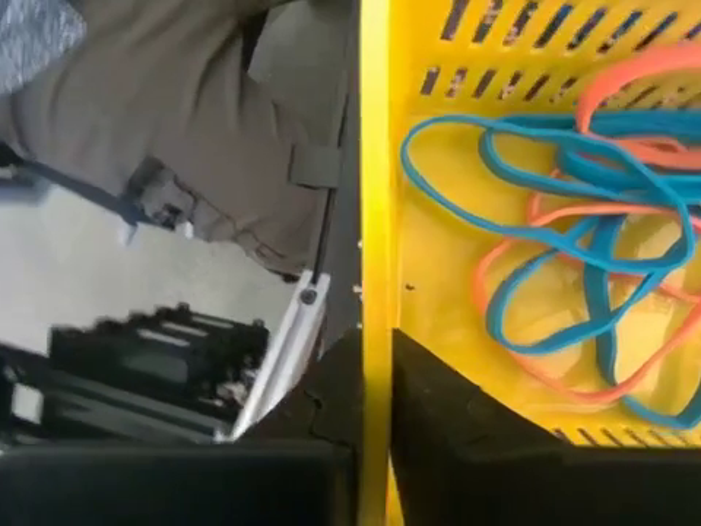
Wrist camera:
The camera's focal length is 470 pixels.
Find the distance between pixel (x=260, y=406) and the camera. 26.3 cm.
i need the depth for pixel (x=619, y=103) 17.9 cm.
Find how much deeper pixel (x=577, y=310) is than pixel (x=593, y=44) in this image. 4.8 cm.
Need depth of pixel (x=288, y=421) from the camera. 6.3 cm.
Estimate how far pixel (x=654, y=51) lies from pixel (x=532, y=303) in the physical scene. 9.6 cm.
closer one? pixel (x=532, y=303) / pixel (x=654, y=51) Pixel (x=654, y=51).
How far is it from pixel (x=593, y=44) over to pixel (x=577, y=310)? 10.0 cm.
